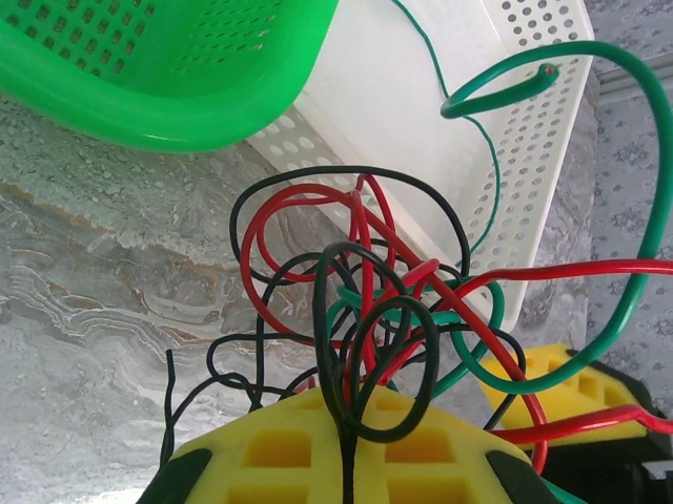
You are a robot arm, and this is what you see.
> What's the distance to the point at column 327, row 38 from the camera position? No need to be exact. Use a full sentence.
The point at column 327, row 38 sits 28 cm from the camera.
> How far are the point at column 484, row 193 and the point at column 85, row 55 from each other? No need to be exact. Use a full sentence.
distance from the point at column 484, row 193 to the point at column 85, row 55 is roughly 32 cm
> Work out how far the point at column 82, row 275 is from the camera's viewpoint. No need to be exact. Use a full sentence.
The distance from the camera to the point at column 82, row 275 comes out to 19 cm.
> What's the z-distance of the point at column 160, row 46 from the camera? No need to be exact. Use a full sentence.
Along the camera's viewing axis, the point at column 160, row 46 is 21 cm out.
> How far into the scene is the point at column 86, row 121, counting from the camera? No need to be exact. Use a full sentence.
The camera is separated from the point at column 86, row 121 by 11 cm.
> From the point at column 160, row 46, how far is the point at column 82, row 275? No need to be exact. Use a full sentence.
The straight-line distance between the point at column 160, row 46 and the point at column 82, row 275 is 12 cm.
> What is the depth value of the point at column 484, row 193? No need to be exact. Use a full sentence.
From the lens, the point at column 484, row 193 is about 39 cm away.
